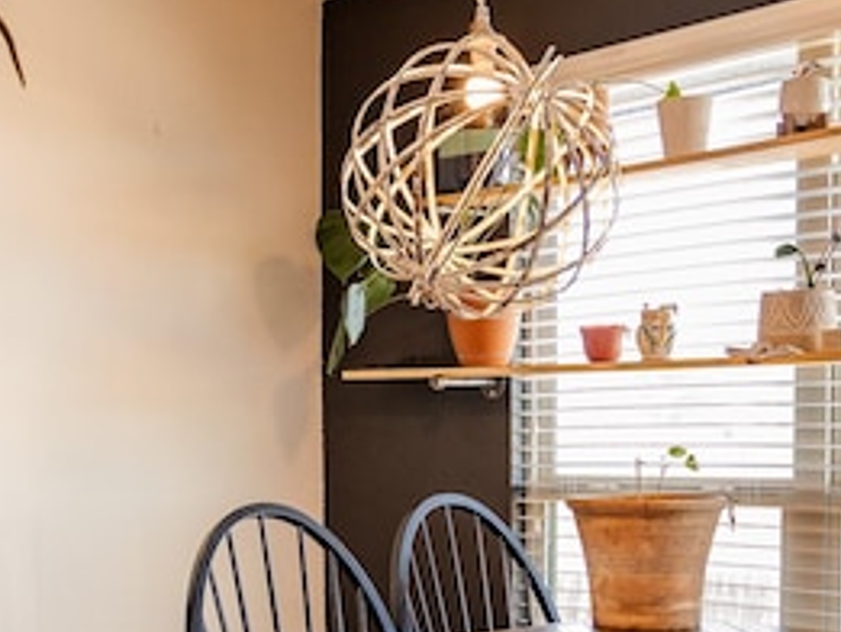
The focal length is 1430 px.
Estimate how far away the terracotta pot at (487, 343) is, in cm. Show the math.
Edges: (446, 327), (520, 327)
Real size ≈ 18.2 cm
Size in the image = 520 - 446 = 74 px
Depth = focal length · real size / size in the image = 1430 · 18.2 / 74 = 351.7 cm
